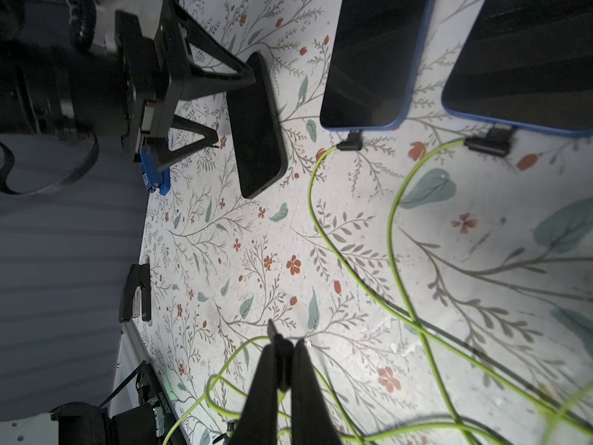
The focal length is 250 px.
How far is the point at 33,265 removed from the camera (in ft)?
1.509

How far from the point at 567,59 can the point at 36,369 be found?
2.728 ft

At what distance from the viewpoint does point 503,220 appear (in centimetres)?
13.0

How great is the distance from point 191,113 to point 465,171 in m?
0.407

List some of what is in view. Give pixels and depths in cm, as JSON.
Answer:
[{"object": "black plug", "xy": [350, 144], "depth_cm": 18.9}, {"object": "board", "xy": [161, 404], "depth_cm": 38.1}]

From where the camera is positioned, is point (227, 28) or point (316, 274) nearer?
point (316, 274)

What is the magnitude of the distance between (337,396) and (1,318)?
25.03 inches

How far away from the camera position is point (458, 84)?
0.467 ft

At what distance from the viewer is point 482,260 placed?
135 mm

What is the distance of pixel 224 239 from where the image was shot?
0.308m

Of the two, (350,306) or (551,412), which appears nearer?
(551,412)

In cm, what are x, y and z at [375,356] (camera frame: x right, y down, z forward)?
(5.2, 8.3, 16.9)

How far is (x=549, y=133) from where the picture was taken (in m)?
0.120

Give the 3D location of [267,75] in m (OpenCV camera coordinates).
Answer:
(-0.033, -0.150, 0.269)

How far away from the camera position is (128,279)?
1.505 ft

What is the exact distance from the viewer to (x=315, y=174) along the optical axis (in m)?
0.217

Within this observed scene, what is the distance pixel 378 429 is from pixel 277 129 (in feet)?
0.784

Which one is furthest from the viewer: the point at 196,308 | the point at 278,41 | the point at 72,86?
the point at 196,308
